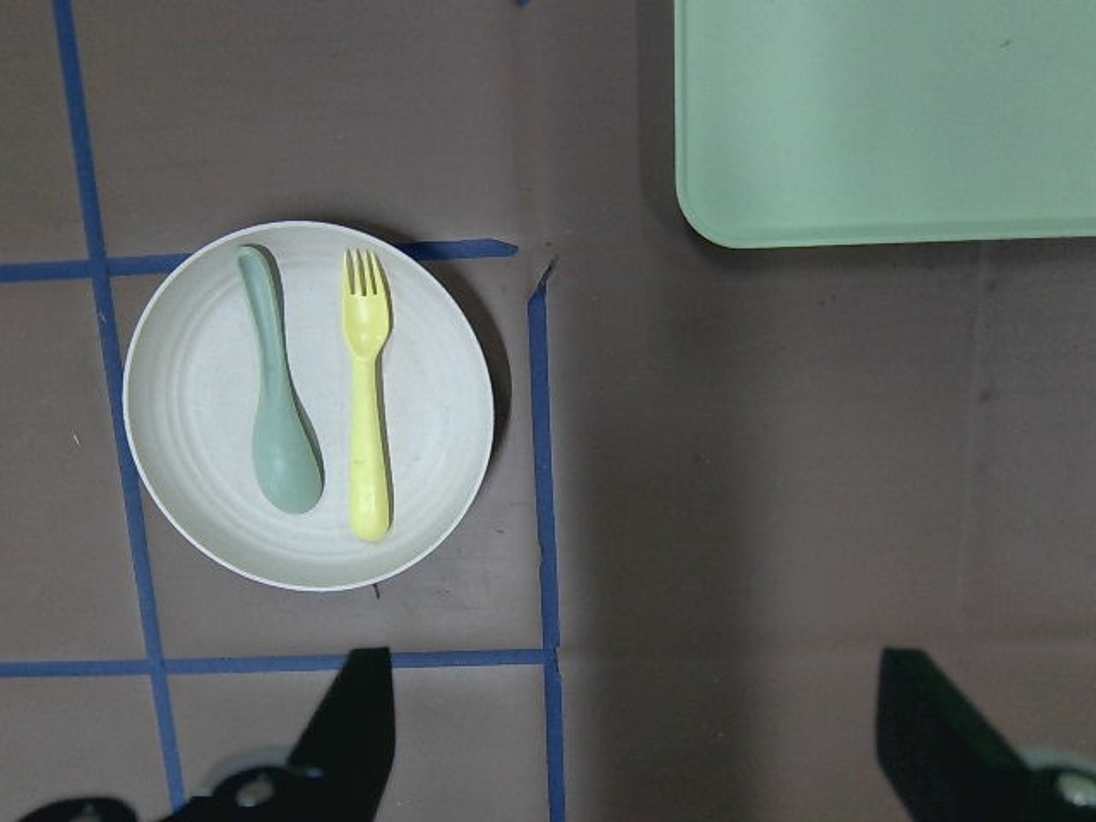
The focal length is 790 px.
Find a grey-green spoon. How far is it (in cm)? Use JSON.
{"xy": [283, 449], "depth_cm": 46.5}
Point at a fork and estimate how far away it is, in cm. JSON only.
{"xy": [367, 309], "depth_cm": 44.2}
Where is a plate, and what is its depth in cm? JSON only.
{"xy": [192, 363], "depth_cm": 45.6}
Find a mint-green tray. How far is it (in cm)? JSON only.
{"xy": [843, 120], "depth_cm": 42.9}
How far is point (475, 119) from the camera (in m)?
0.43
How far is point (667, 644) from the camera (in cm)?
48.6
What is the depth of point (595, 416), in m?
0.46
